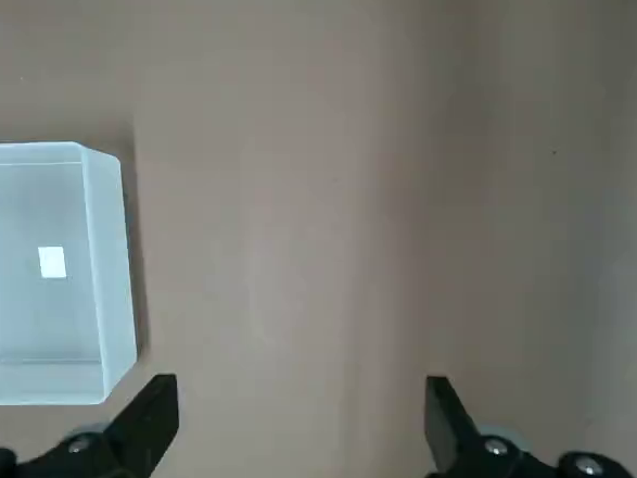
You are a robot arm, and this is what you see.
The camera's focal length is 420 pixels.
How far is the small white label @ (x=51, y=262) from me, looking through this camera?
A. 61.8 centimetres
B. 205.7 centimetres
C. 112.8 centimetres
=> A
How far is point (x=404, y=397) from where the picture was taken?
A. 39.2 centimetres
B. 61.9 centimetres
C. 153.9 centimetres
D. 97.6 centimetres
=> B
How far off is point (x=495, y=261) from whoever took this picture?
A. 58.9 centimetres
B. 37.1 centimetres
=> A
